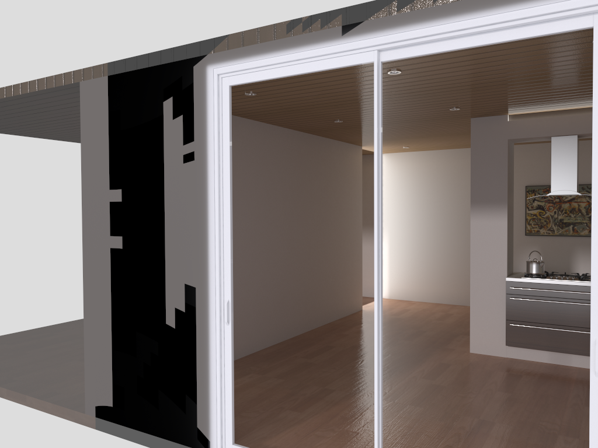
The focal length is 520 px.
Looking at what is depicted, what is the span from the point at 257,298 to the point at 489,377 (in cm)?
263

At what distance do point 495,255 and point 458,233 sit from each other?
3167 mm

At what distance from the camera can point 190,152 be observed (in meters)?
3.56

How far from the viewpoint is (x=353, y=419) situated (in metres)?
4.09

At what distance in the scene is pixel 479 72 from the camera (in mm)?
3942

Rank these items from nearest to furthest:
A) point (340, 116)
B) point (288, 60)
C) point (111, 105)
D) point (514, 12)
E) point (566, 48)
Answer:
point (514, 12), point (288, 60), point (566, 48), point (111, 105), point (340, 116)

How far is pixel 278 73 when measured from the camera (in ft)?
10.5

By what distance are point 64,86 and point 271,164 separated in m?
2.61

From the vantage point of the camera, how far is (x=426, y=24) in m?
2.67

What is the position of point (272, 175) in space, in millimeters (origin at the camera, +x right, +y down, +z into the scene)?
(-324, -595, 6316)

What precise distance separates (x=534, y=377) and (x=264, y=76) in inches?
156

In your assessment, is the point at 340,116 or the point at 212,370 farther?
the point at 340,116

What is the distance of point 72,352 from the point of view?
20.0 feet

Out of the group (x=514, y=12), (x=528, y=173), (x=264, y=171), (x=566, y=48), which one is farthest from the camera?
(x=528, y=173)

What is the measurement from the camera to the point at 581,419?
13.4 ft

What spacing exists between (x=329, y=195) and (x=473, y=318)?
2.71 metres

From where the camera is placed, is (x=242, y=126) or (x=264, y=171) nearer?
(x=242, y=126)

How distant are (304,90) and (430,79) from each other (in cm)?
106

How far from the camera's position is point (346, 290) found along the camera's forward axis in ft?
26.4

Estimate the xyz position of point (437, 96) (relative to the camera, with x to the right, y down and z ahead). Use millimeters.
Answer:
(1273, -1176, 4773)

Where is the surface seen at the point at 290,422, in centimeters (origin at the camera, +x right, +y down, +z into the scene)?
(-7, 155, 404)

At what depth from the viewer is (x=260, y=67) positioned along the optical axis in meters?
3.26

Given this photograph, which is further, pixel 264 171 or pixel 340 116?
pixel 264 171
